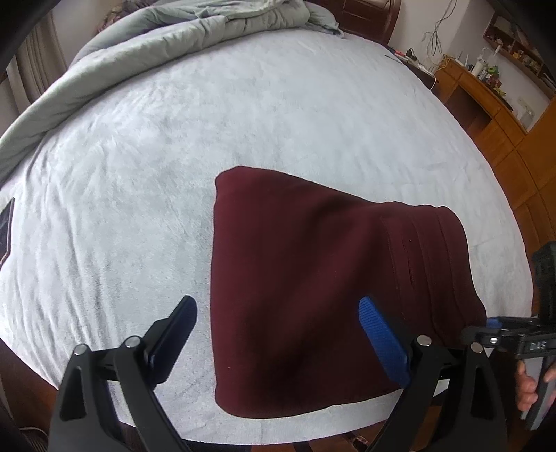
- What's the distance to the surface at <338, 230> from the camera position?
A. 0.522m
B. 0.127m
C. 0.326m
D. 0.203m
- D
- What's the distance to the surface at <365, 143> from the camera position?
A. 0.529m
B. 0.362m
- B
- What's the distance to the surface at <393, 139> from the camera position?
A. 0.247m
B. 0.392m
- B
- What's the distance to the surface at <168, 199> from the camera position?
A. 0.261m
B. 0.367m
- A
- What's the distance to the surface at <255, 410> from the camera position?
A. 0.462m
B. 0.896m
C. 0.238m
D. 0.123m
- D
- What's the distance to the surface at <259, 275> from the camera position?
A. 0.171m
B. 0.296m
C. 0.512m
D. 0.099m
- A
